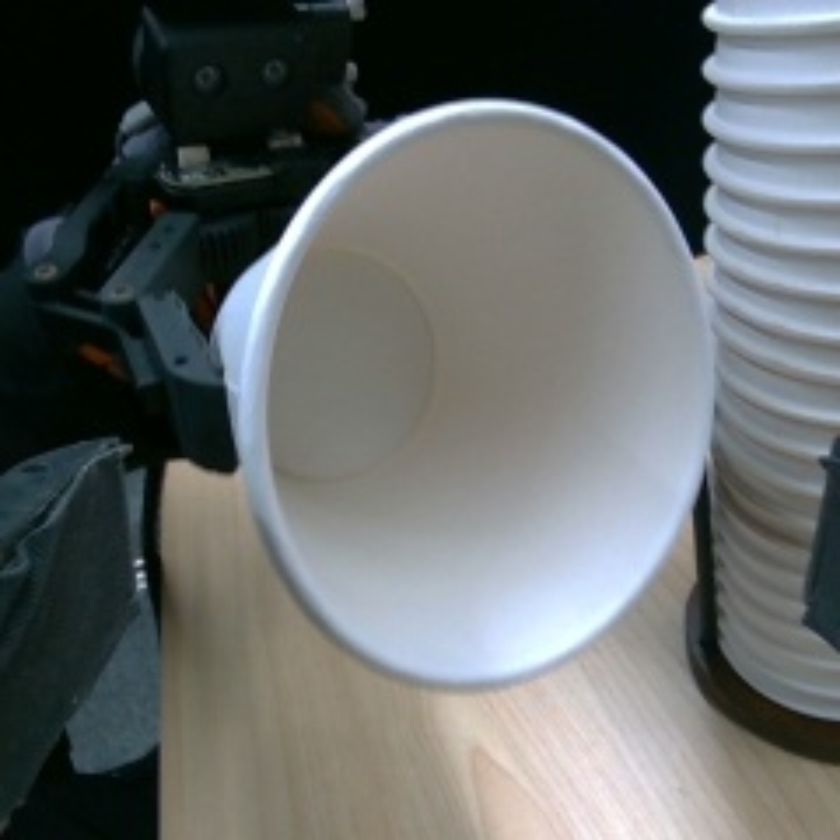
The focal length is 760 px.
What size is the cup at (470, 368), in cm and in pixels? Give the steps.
Real span ≈ 9.1 cm
Edge pixels: (435, 109), (513, 681)
Apparent span = √((513 - 435)² + (681 - 109)²) = 577 px
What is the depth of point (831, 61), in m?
0.163
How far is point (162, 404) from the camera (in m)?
0.156
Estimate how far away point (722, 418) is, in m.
0.242
